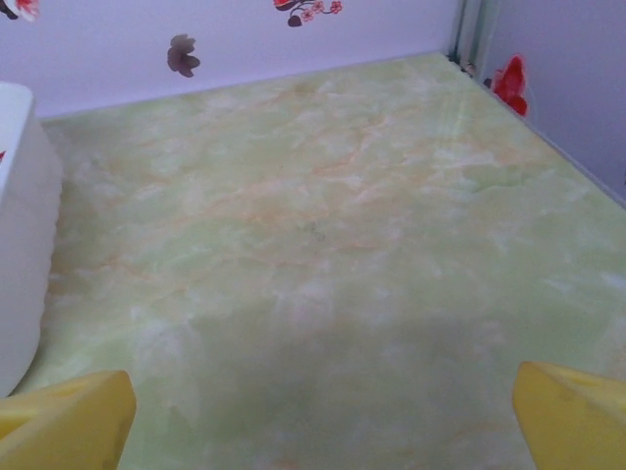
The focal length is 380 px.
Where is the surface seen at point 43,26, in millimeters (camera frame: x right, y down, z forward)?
(-250, -194, 354)

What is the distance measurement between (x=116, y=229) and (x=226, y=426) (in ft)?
0.51

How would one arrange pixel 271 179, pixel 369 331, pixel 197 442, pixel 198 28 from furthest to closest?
1. pixel 198 28
2. pixel 271 179
3. pixel 369 331
4. pixel 197 442

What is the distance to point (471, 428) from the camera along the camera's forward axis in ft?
0.50

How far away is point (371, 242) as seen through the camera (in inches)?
8.92

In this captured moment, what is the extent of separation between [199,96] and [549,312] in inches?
13.47

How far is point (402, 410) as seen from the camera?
16.0cm

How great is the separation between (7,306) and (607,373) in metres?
0.27

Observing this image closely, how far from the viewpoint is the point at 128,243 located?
0.791ft

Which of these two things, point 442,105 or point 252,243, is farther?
point 442,105

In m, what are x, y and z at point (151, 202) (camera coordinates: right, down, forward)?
(-0.113, -0.023, 0.268)

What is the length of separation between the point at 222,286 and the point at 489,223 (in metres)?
0.16

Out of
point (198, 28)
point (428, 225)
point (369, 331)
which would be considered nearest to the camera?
point (369, 331)

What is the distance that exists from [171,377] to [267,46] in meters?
0.35

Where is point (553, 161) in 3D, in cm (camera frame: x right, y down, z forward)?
(17.0, -5.2, 26.6)

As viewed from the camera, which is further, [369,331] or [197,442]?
[369,331]

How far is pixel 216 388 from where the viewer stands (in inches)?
6.78

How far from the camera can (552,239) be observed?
21.7 cm

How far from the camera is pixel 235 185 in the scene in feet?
0.90

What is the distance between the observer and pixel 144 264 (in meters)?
0.23

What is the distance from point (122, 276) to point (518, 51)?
413 millimetres

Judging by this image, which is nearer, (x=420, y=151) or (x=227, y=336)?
(x=227, y=336)

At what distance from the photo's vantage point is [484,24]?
16.07 inches
